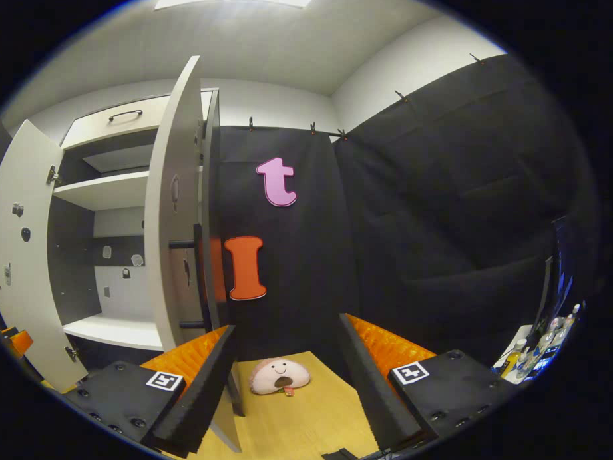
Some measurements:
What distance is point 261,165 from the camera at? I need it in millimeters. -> 1007
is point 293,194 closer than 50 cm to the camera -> No
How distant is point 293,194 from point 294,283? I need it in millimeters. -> 487
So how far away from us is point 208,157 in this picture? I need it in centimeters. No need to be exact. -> 43
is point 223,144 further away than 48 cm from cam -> Yes
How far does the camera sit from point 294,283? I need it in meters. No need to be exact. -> 0.96
